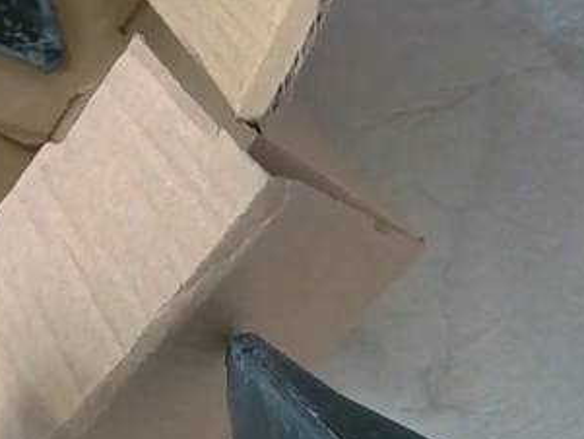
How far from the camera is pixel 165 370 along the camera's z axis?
0.154 m

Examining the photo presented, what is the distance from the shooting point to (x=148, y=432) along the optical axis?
6.51 inches

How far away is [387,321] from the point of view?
0.259 meters

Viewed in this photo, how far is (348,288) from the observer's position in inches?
6.78

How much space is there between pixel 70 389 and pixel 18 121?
18.1 centimetres

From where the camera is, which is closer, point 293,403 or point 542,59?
point 293,403

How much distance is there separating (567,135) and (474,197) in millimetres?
30

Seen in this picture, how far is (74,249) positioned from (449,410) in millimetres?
127

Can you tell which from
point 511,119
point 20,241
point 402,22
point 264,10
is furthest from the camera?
point 402,22

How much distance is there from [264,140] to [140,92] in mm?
27

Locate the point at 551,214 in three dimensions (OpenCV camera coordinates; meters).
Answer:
(0.068, -0.002, 0.251)

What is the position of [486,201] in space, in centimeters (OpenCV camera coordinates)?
(5.3, -0.6, 25.9)

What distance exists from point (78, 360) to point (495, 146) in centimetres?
15.3

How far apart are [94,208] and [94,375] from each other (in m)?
0.033

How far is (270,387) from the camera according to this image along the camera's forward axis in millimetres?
117

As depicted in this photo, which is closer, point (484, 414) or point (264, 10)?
point (264, 10)

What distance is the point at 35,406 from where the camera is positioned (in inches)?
6.16

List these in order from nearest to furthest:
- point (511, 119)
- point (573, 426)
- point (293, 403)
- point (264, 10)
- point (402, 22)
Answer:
point (293, 403) → point (264, 10) → point (573, 426) → point (511, 119) → point (402, 22)

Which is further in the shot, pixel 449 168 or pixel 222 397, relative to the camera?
pixel 449 168

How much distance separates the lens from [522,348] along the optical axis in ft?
0.803

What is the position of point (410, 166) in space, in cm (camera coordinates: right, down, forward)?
(3.4, -1.6, 26.9)

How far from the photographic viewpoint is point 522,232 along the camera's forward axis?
0.253 m

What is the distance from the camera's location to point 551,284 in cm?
24.6
